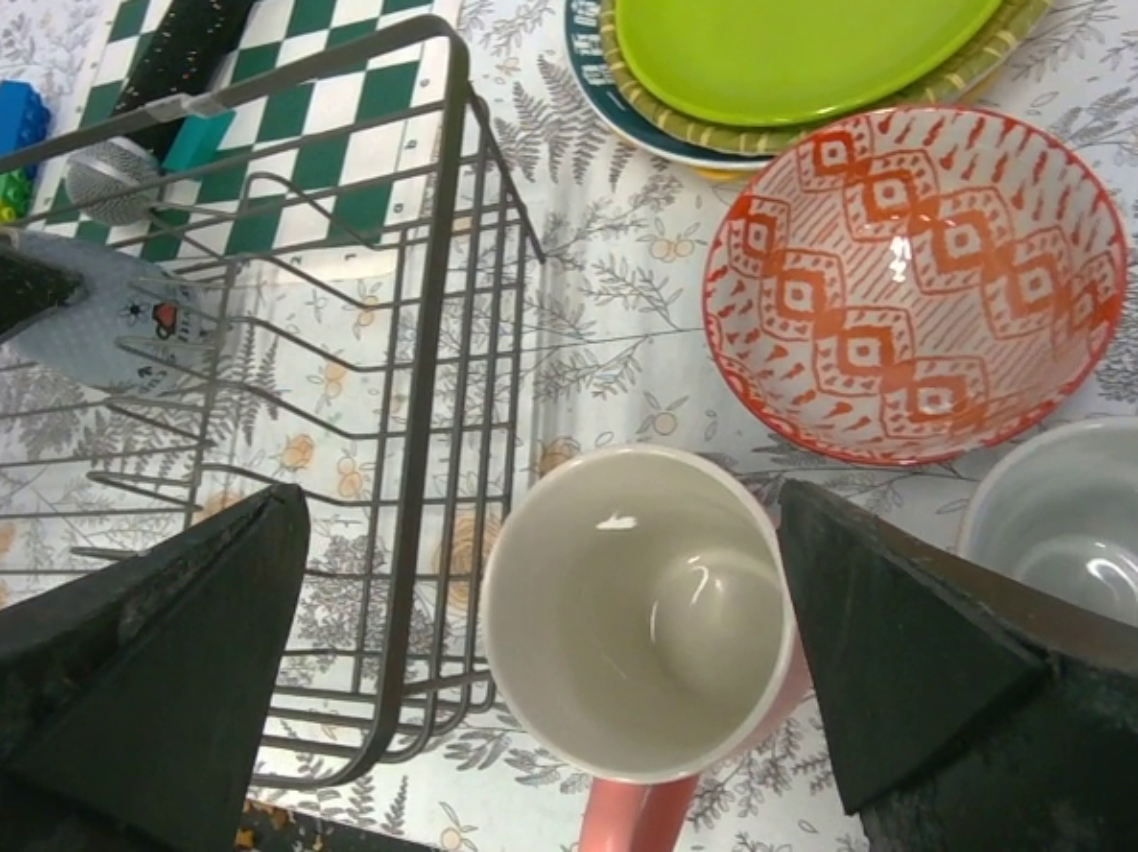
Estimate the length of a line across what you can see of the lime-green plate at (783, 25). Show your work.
True size ≈ 13.3 cm
Opposite edges: (618, 28), (979, 28)
Size in pixels = 979 − 618 = 361 px
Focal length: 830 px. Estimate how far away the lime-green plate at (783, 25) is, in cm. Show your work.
Depth = focal length × true size ÷ size in pixels = 830 × 13.3 ÷ 361 = 30.6 cm
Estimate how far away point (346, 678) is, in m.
0.353
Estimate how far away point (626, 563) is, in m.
0.273
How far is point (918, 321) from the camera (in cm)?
28.6
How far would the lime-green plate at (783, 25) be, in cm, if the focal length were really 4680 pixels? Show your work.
Depth = focal length × true size ÷ size in pixels = 4680 × 13.3 ÷ 361 = 172.4 cm
